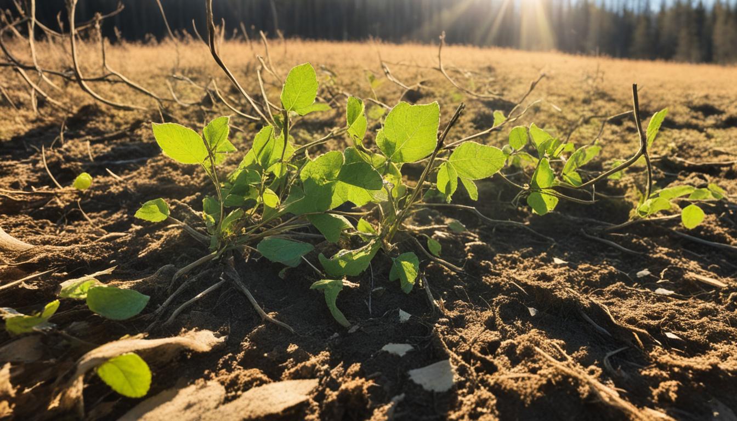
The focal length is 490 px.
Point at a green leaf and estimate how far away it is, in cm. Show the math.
Pixel: (115, 302)
Endpoints: (87, 299), (147, 303)
Size in pixels = sqrt((147 - 87)**2 + (303 - 299)**2) = 60 px
Physical size ~ 4.3 cm
Depth = focal length * physical size / size in pixels = 490 * 4.3 / 60 = 35.1 cm
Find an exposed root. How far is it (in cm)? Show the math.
Pixel: (250, 296)
Endpoints: (225, 264), (292, 333)
Size in pixels = sqrt((292 - 225)**2 + (333 - 264)**2) = 96 px
Physical size ~ 8.7 cm
Depth = focal length * physical size / size in pixels = 490 * 8.7 / 96 = 44.4 cm
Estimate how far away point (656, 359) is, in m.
0.378
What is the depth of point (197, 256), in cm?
47.3
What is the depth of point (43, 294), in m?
0.400
